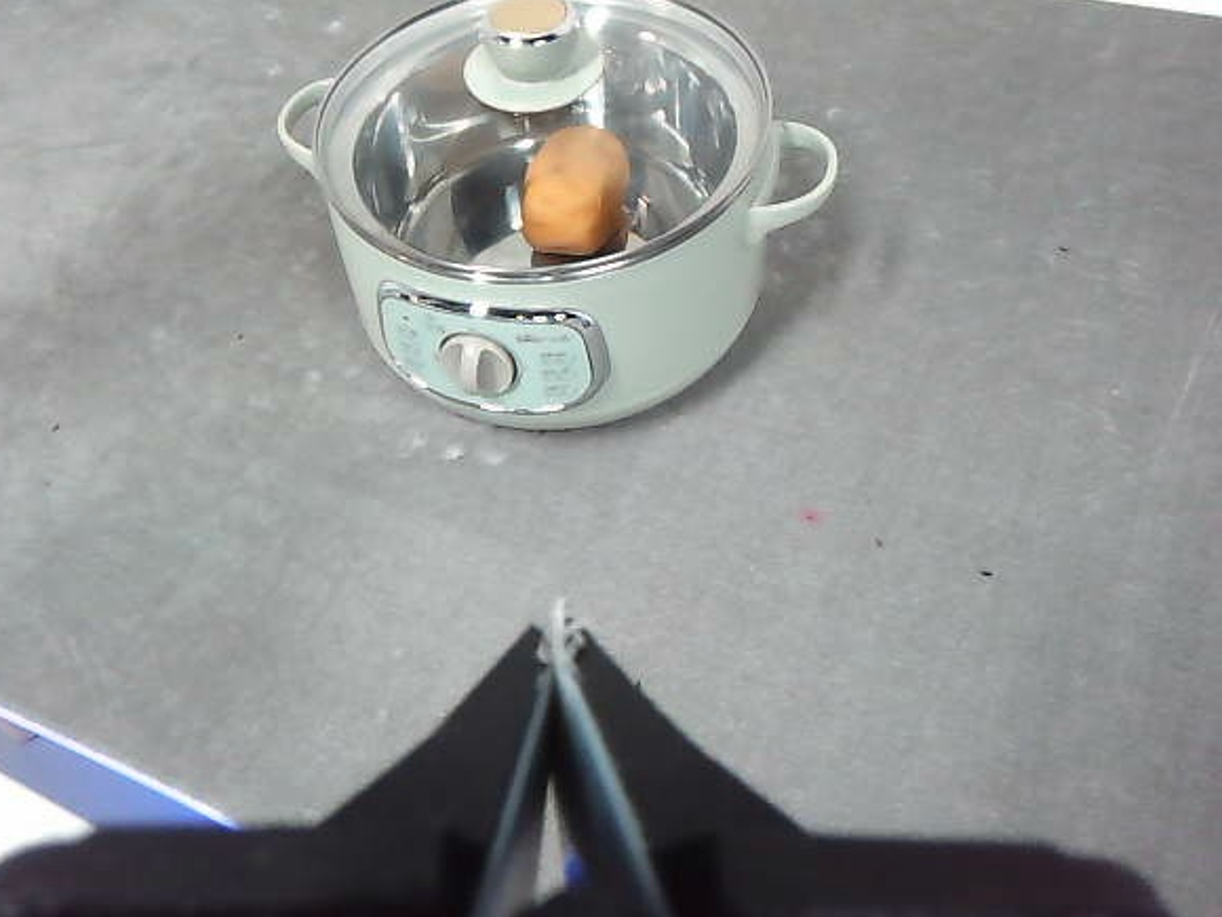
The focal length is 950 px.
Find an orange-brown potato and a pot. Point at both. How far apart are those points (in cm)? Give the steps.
Orange-brown potato: pixel (578, 176), depth ≈ 52.1 cm
Pot: pixel (517, 338), depth ≈ 45.4 cm
Difference in the image plane ≈ 10.2 cm
Depth difference = 52.1 - 45.4 = 6.7 cm
Total distance = √(difference in the image plane² + depth difference²) = √(10.2² + 6.7²) = 12.2 cm
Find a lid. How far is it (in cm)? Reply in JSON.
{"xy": [424, 161], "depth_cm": 56.8}
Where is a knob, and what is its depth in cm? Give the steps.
Pixel: (475, 359)
Opposite edges: (451, 337), (505, 390)
Size in pixels = √((505 - 451)² + (390 - 337)²) = 76 px
Actual size ≈ 3.8 cm
Depth = focal length × actual size / size in pixels = 950 × 3.8 / 76 = 47.5 cm
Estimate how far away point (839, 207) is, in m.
0.627
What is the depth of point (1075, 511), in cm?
49.0
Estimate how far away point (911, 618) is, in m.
0.466
